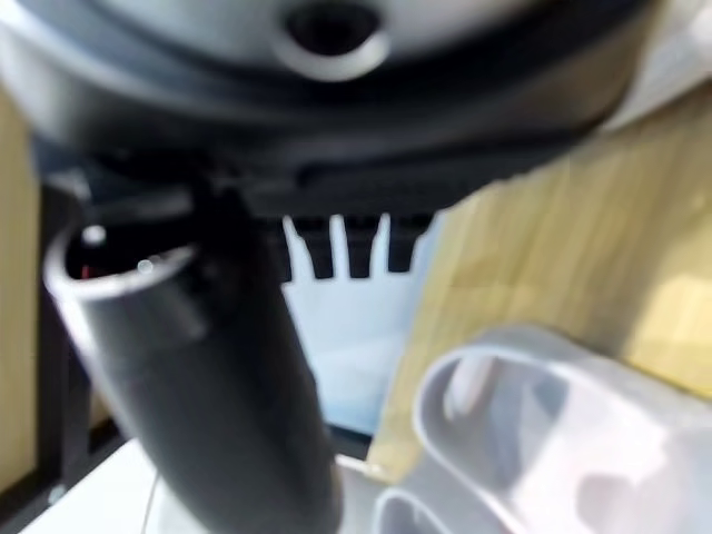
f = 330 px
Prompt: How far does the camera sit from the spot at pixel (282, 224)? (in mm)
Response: 126

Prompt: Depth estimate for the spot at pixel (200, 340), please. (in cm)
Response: 6.7

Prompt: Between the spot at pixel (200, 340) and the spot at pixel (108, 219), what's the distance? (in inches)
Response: 1.1

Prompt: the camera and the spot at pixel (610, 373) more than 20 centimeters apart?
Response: No.

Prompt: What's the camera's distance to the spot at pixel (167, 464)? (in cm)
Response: 7.6

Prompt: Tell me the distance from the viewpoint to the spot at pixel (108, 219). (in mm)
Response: 59

